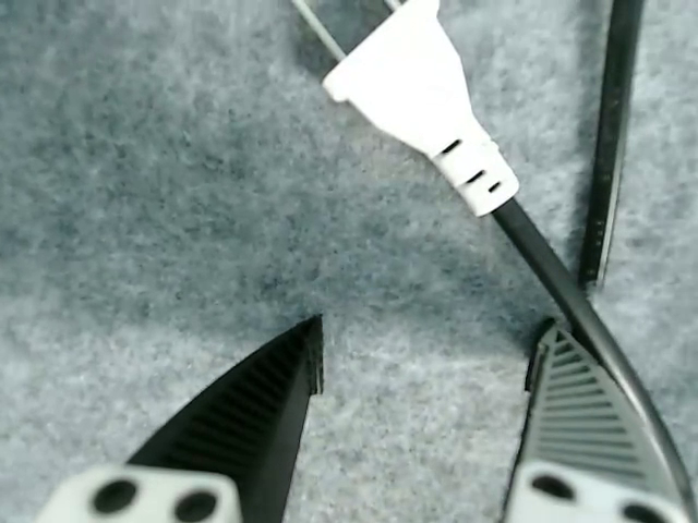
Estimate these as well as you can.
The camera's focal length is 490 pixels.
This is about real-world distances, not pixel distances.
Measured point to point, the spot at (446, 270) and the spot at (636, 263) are 4 cm apart.
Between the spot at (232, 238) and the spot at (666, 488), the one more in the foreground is the spot at (666, 488).
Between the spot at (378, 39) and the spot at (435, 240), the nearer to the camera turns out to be the spot at (378, 39).
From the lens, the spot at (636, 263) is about 11 cm away.
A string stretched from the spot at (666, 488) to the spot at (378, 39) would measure 8 cm.
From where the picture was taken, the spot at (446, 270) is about 11 cm away.
